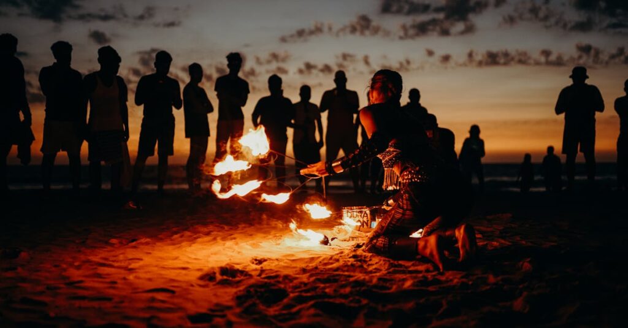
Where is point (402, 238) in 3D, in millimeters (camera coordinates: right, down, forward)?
(806, 680, 4191)

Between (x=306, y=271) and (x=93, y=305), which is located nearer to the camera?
(x=93, y=305)

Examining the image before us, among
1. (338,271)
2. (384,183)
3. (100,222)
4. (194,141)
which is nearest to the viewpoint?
(338,271)

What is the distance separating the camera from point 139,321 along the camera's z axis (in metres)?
2.82

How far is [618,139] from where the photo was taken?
9930mm

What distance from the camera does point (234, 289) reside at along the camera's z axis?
3.44m

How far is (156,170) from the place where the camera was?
42.5 metres

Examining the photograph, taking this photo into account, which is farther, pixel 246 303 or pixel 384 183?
pixel 384 183

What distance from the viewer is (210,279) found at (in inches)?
145

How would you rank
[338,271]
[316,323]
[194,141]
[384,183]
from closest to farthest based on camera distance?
[316,323]
[338,271]
[384,183]
[194,141]

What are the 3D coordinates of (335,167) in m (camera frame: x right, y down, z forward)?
(0.20, 0.03, 4.28)

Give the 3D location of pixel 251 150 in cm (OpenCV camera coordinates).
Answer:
(-70, -15, 518)

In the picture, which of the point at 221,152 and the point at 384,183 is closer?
the point at 384,183

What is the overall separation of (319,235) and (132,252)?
1952 mm

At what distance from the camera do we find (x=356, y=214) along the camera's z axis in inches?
222

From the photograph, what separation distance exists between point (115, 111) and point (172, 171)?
35.8m

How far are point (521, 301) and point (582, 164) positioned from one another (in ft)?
232

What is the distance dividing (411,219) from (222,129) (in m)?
5.46

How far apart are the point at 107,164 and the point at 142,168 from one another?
0.56 meters

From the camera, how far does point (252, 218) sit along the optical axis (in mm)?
6953

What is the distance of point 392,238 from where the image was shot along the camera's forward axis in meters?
4.25

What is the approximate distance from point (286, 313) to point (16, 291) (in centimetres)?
203

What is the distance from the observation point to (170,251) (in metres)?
4.70
